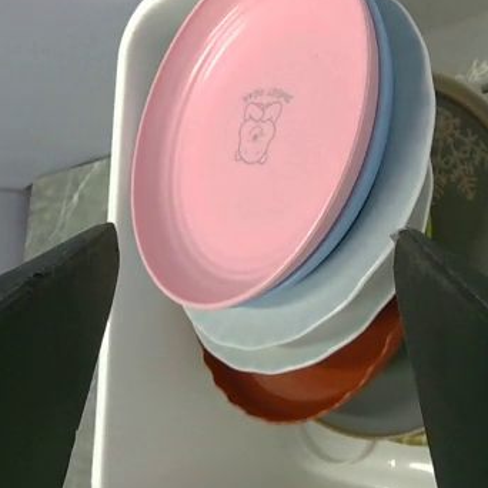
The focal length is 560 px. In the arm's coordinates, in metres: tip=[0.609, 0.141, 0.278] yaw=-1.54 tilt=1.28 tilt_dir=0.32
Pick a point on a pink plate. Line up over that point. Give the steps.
Pink plate: at (258, 113)
Spot straight below the gripper: (429, 272)
Gap right in the picture ~ -0.097 m
Gap up in the picture ~ 0.095 m
Picture right, in the arm's axes = (cos(yaw), sin(yaw)) = (cos(-1.54), sin(-1.54)) = (0.031, -1.000)
Picture up, in the arm's axes = (-sin(yaw), cos(yaw)) = (1.000, 0.031)
Move = gap right * picture right + gap up * picture up = -0.097 * (0.031, -1.000) + 0.095 * (1.000, 0.031) = (0.092, 0.100) m
Goal = tip + move = (0.609, 0.141) + (0.092, 0.100) = (0.701, 0.241) m
Distance to move = sqrt(0.092**2 + 0.100**2) = 0.136 m
Lined up before the move (within 0.02 m)? 0.136 >= 0.02, so no
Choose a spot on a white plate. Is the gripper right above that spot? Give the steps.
White plate: at (278, 317)
Spot straight below the gripper: (429, 272)
Gap right in the picture ~ -0.084 m
Gap up in the picture ~ -0.014 m
Picture right, in the arm's axes = (cos(yaw), sin(yaw)) = (cos(-1.54), sin(-1.54)) = (0.031, -1.000)
Picture up, in the arm's axes = (-sin(yaw), cos(yaw)) = (1.000, 0.031)
Move = gap right * picture right + gap up * picture up = -0.084 * (0.031, -1.000) + (-0.014) * (1.000, 0.031) = (-0.017, 0.084) m
Goal = tip + move = (0.609, 0.141) + (-0.017, 0.084) = (0.592, 0.225) m
Distance to move = sqrt((-0.017)**2 + 0.084**2) = 0.086 m
Lined up (within 0.02 m)? 0.086 >= 0.02, so no
